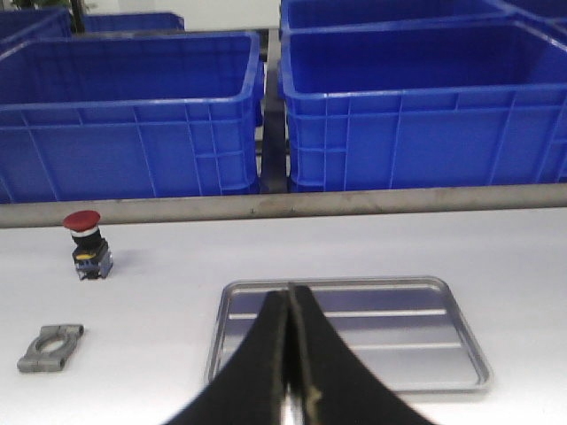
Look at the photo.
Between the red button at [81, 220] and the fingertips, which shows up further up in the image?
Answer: The red button at [81, 220]
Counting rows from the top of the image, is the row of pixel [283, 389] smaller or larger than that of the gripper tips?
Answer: Larger
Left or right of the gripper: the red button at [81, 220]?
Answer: Left
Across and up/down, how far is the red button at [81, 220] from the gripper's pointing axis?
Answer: Left: 22.3 centimeters / down: 11.6 centimeters
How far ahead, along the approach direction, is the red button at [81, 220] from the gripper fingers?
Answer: 34.3 centimeters
